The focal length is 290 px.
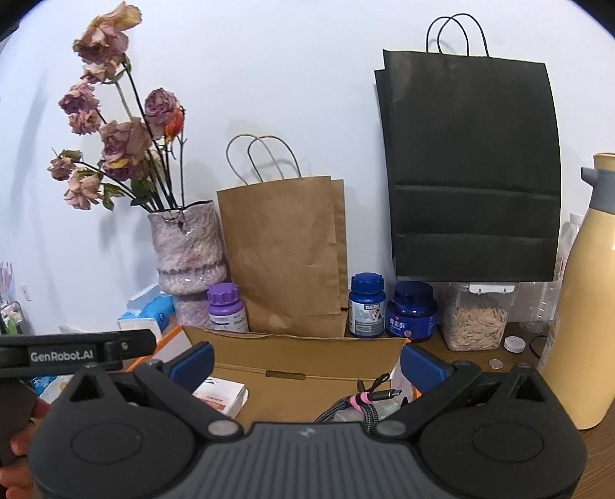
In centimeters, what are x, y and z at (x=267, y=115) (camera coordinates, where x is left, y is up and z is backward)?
(7.2, 28.3, -44.0)

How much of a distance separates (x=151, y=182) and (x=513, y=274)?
0.549m

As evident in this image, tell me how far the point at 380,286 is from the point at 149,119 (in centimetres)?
42.4

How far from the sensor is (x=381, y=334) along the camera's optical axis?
0.474m

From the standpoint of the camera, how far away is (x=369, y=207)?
46.0cm

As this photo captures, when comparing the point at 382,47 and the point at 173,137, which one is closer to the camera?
the point at 173,137

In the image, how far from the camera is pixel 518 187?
0.289m

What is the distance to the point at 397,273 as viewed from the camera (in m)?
0.367

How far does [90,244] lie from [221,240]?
1.629 feet

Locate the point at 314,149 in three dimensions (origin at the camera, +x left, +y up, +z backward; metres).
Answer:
(-0.009, 0.215, -0.446)

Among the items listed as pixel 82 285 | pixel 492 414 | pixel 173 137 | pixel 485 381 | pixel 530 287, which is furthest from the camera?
pixel 82 285

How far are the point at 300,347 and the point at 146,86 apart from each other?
0.632 m

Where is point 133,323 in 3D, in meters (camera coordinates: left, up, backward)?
(0.330, -0.086, -0.461)

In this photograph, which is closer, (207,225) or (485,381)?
(485,381)

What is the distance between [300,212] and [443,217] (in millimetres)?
204

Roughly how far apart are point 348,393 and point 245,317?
219 mm

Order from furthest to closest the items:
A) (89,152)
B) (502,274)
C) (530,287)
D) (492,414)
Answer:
(89,152) > (530,287) > (502,274) > (492,414)

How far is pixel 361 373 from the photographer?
0.358m

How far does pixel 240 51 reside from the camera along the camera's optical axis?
0.399 metres

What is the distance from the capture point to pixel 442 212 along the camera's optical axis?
33.0 cm

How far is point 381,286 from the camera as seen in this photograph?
446mm

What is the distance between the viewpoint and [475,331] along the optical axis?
376mm
